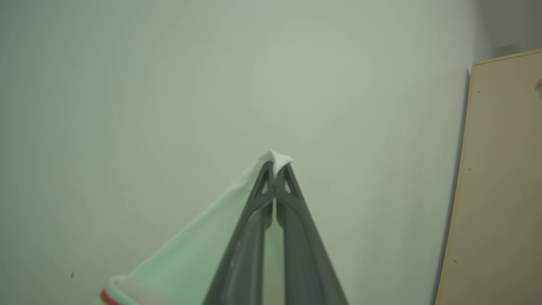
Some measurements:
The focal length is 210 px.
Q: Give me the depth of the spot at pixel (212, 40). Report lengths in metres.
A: Approx. 0.383m
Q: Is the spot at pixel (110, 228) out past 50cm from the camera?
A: Nope
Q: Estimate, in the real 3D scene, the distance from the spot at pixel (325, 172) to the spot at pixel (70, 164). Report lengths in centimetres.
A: Approx. 50.6cm
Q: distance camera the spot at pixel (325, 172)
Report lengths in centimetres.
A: Approx. 54.6cm
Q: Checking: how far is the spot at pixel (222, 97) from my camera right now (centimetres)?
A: Approx. 39.7cm
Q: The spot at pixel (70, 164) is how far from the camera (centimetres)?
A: Approx. 28.0cm
